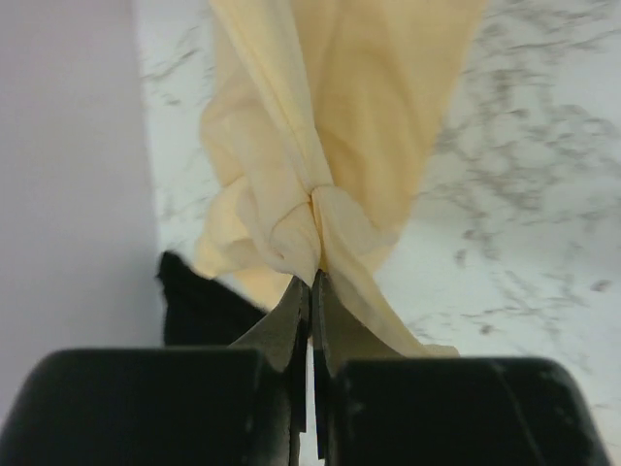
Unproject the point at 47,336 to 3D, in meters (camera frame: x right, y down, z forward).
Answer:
(-0.302, 0.114, 0.422)

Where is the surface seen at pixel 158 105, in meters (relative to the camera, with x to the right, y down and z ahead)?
(-0.188, -0.154, 0.451)

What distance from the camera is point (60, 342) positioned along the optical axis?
43.6cm

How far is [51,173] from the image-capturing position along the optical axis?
394 millimetres

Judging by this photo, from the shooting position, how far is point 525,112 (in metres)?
0.25

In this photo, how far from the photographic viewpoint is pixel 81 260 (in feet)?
1.44

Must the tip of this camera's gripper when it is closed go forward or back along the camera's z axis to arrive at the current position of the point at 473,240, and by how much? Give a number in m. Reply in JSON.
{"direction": "forward", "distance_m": 0.142}

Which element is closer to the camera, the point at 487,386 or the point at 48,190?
the point at 487,386

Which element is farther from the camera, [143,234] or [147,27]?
[143,234]

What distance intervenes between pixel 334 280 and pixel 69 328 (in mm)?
430

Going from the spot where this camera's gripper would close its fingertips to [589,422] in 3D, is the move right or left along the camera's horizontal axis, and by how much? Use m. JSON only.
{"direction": "right", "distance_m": 0.024}

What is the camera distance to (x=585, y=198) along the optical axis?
0.24 meters

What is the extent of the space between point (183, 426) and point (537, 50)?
290 millimetres

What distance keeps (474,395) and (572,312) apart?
291 millimetres

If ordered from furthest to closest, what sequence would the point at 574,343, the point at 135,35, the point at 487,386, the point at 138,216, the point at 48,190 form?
1. the point at 138,216
2. the point at 135,35
3. the point at 48,190
4. the point at 574,343
5. the point at 487,386

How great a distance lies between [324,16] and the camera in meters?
0.29

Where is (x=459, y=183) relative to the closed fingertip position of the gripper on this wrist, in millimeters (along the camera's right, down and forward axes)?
(110, -57, 137)

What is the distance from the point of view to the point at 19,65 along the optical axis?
1.162 feet

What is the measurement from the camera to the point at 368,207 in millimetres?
319

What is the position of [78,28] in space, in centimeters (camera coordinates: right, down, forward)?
(-24.6, -21.3, 38.9)

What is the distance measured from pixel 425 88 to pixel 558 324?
0.20 m

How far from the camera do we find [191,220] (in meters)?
0.47

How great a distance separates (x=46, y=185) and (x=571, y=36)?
1.548 ft

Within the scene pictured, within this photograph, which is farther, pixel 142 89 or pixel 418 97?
pixel 142 89

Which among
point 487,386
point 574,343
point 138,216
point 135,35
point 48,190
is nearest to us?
point 487,386

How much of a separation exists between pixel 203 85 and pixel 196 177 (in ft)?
0.34

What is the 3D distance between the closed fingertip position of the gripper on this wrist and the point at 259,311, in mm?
296
